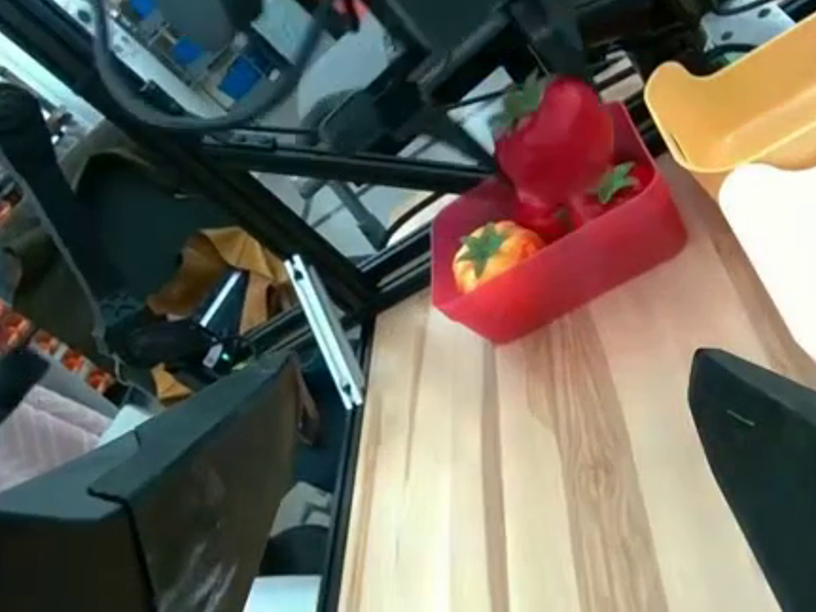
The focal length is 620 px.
Question: Suppose both were swapped for identical balls at the same spots. Which ball would appear tinier, the red pepper at (x=555, y=122) or the green calyx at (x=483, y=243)?
Answer: the green calyx

Question: If the true camera distance of the red pepper at (x=555, y=122) were mistakenly recorded as the distance of the green calyx, would the recorded value for the green calyx be too high or too low?
Answer: too low

Question: The red pepper at (x=555, y=122) would end up on which side, left or right, if the picture were turned through 180°?
Answer: left

